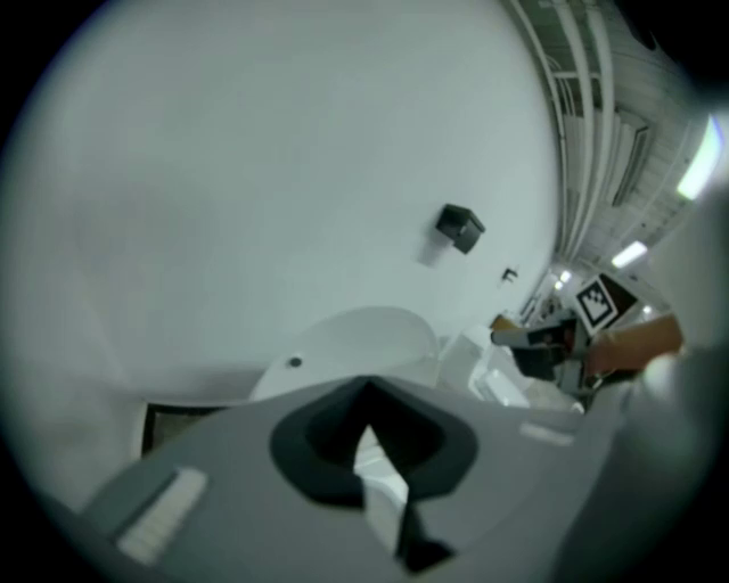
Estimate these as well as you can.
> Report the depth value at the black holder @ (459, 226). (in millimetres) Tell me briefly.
Somewhere near 504 mm.
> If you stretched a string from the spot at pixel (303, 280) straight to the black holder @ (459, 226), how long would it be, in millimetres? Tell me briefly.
Just about 516 mm.
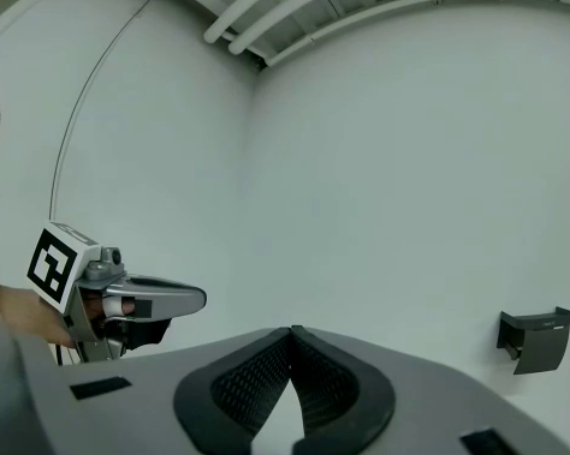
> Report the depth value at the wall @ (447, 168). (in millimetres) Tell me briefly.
Somewhere near 394 mm.
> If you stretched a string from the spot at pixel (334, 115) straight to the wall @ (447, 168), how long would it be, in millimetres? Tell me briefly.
Just about 477 mm.
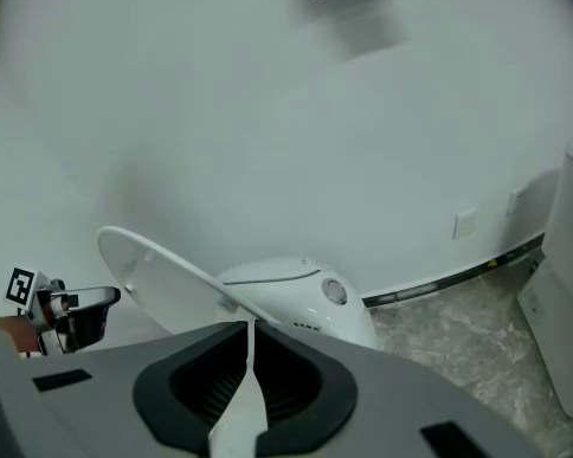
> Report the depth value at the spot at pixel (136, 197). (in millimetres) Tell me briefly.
Somewhere near 476 mm.
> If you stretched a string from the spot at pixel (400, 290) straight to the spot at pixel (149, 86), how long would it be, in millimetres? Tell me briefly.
Just about 1051 mm.
